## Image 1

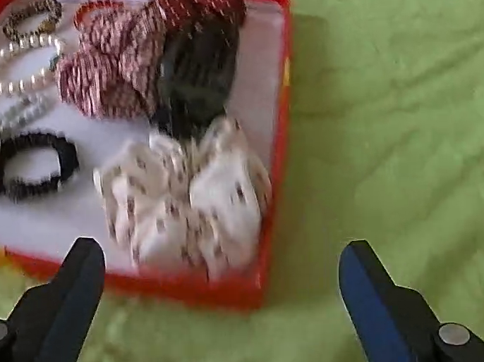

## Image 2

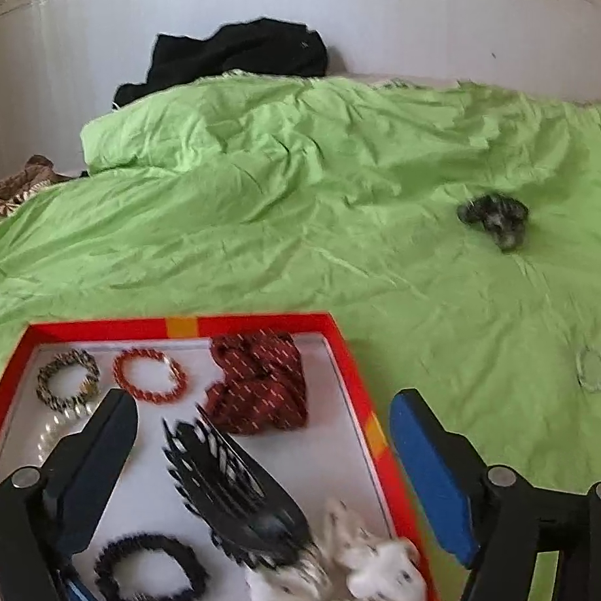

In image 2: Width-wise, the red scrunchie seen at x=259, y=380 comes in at 6.5 cm.
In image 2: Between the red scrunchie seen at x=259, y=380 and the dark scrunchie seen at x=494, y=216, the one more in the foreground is the red scrunchie.
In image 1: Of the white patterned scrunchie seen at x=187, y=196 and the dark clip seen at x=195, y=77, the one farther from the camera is the dark clip.
